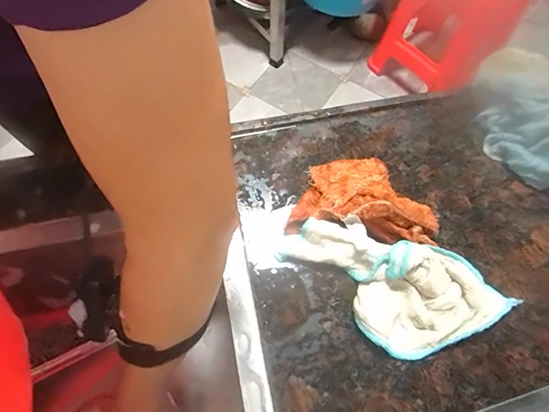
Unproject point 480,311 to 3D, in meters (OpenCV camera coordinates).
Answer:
(0.188, 0.096, 0.336)

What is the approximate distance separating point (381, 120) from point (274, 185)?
15.5 cm

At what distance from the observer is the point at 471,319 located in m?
0.336

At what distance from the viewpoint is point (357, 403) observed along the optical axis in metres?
0.310

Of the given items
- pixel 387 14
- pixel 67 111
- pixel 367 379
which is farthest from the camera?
pixel 387 14

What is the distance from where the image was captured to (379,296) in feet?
1.118

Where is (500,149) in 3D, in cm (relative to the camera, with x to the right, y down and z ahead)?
(25.2, -6.3, 41.0)

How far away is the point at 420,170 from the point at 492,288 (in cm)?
13.9

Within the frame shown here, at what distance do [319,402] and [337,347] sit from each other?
0.153 ft

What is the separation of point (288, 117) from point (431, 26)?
56.99 inches

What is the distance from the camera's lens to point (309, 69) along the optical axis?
60.68 inches

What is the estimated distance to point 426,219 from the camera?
356 mm

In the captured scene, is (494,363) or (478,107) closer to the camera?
(494,363)

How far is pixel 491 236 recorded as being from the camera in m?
0.378

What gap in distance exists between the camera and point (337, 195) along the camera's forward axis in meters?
0.365

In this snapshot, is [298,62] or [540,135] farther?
[298,62]

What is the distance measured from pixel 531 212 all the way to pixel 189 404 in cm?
46.5

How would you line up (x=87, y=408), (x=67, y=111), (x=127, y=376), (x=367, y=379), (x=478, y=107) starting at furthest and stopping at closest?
(x=87, y=408), (x=478, y=107), (x=127, y=376), (x=367, y=379), (x=67, y=111)

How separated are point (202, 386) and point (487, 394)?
342 mm

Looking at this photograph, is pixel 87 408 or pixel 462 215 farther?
pixel 87 408

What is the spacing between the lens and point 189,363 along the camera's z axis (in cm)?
51.1

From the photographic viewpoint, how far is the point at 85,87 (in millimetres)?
172

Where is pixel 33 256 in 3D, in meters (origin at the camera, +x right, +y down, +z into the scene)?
(-0.256, 0.054, 0.405)
